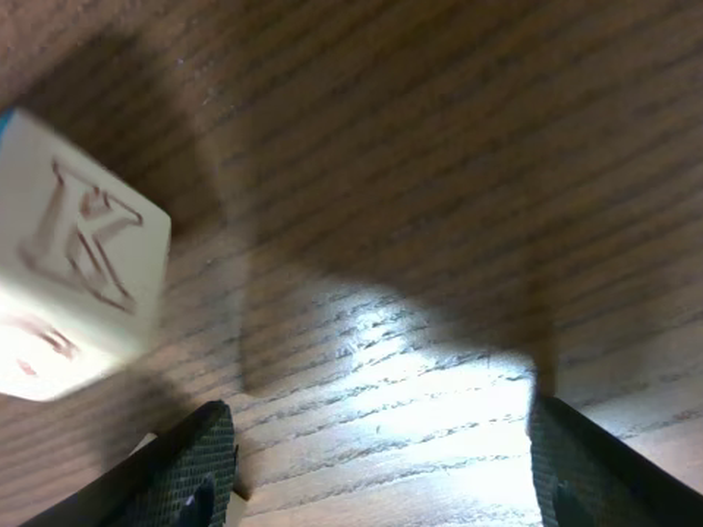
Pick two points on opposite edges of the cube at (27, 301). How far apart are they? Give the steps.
Actual span: about 4.1 cm
Opposite edges: (13, 395), (54, 131)
Apparent span = sqrt((54 - 13)^2 + (395 - 131)^2) = 267 px
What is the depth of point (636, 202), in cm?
7.7
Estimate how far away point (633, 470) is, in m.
0.066
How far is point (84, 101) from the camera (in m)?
0.085
